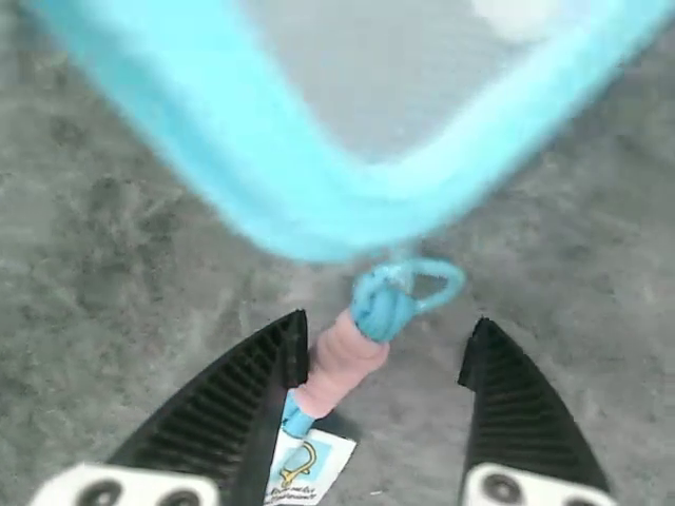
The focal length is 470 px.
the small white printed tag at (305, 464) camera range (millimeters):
147
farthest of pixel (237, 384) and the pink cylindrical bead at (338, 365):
pink cylindrical bead at (338, 365)
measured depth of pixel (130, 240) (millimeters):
134
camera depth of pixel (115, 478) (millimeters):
73
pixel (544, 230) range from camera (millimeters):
134
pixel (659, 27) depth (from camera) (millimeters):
123
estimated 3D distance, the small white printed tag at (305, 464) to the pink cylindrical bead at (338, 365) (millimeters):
45
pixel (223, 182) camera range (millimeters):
130
